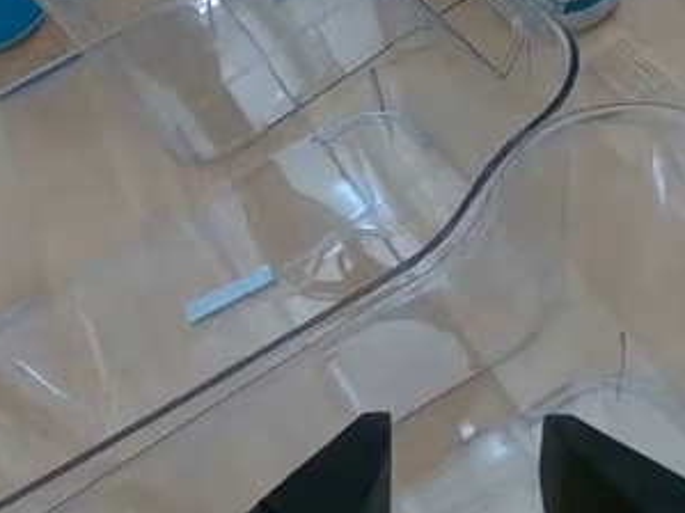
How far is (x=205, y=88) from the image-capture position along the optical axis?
15.60 inches

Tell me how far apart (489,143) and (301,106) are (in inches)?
3.87

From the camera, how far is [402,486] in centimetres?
23.9

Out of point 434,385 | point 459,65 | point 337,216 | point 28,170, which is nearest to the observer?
point 434,385

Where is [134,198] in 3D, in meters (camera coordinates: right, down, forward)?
(-0.097, -0.027, 0.361)

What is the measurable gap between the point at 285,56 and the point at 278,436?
211mm

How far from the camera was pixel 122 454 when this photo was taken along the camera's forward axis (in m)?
0.278

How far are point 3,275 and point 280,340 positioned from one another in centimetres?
15.2

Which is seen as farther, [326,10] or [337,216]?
[326,10]

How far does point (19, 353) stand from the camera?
32.4cm

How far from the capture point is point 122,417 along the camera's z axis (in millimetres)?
288

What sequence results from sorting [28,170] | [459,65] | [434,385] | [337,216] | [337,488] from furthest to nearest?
[28,170] → [459,65] → [337,216] → [434,385] → [337,488]

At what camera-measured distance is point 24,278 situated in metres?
0.351

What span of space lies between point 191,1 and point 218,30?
0.040 m

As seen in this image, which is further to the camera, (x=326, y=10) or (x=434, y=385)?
(x=326, y=10)

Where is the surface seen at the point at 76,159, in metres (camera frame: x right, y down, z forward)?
(-0.134, -0.049, 0.392)

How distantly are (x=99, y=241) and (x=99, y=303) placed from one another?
36mm

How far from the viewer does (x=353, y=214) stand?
0.315 metres

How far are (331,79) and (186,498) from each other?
21.0cm

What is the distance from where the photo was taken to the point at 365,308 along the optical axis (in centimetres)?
28.5

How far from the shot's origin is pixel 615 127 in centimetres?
30.2

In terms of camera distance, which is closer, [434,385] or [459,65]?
[434,385]

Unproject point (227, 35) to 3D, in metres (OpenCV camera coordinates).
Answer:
(-0.061, -0.119, 0.418)
